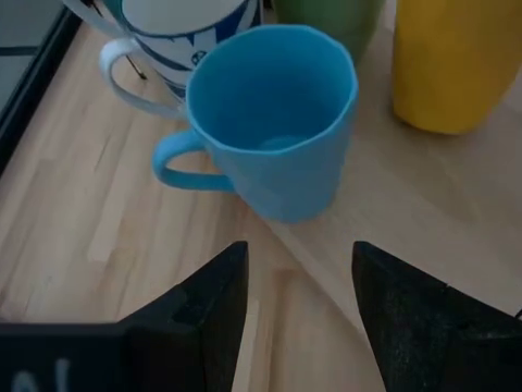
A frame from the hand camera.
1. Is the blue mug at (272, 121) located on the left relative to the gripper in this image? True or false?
true
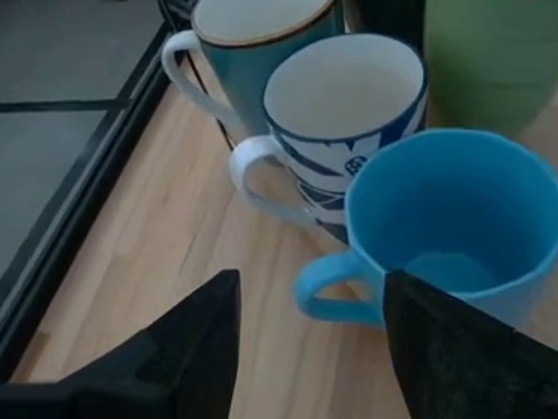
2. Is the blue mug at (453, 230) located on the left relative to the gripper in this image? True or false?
false
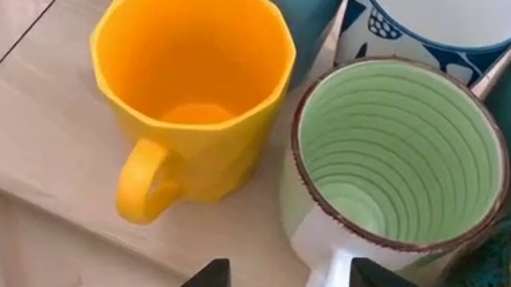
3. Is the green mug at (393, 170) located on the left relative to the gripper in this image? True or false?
false
